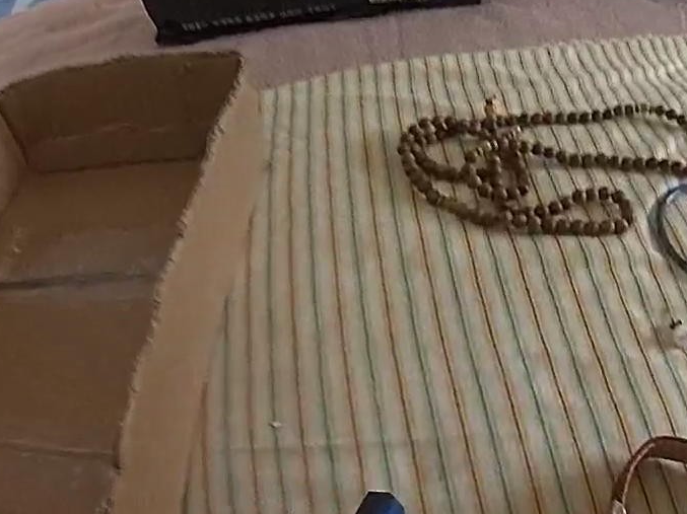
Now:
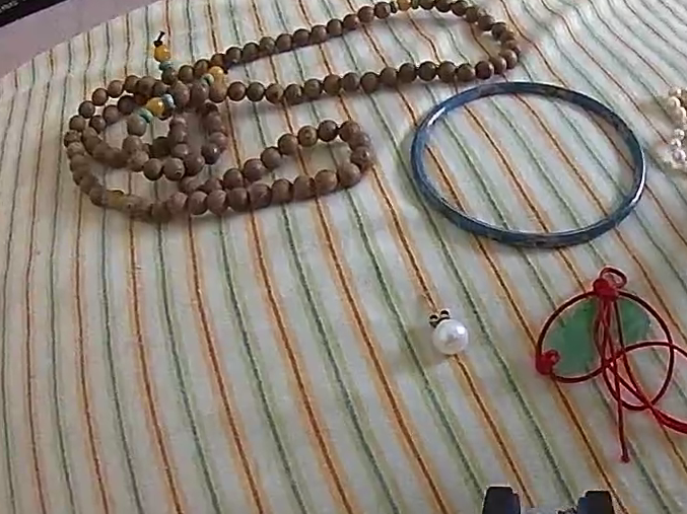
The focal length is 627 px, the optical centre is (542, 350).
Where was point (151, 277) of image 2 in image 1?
[486, 260]
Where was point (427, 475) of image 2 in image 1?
[667, 412]
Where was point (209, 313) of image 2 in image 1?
[532, 292]
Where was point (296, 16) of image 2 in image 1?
[565, 98]
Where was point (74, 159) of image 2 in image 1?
[410, 165]
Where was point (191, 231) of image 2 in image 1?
[512, 237]
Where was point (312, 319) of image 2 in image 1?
[599, 310]
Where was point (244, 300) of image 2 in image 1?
[556, 289]
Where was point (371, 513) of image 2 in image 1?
[633, 424]
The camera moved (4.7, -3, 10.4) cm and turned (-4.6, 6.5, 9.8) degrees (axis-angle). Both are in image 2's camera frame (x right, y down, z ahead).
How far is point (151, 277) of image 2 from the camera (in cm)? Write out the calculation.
Same point in image 1: (486, 260)
Lens distortion: too large to triangulate
Depth ~ 14.5 cm
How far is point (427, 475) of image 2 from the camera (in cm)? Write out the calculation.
Same point in image 1: (667, 412)
Lens distortion: small
Without the rotation = (667, 412) rotated by (4.6, -6.5, -9.8) degrees = (599, 345)
Disparity in x = 599 - 427 = 172 px
Pixels from centre = 599 - 542 = 57 px
Depth = (focal length * move right - pixels from centre * move ahead) / disparity = (627 * 4.7 - 57 * 10.4) / 172 = (2946.9 - 592.8) / 172 = 2354.1 / 172 = 13.7 cm
